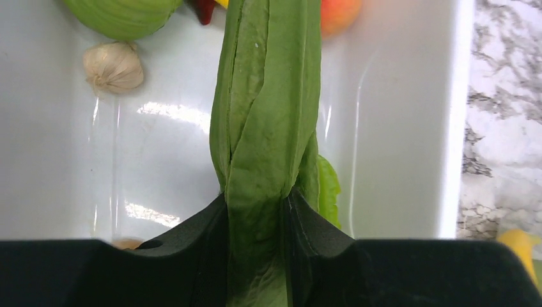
**Question:** Measured side to side, is the beige garlic bulb larger than 2.7 cm?
**Answer:** Yes.

**Question:** How far does the beige garlic bulb located at column 114, row 67 sit from the white tub located at column 396, row 128? Reply in plain English.
**Answer:** Looks like 24.2 cm.

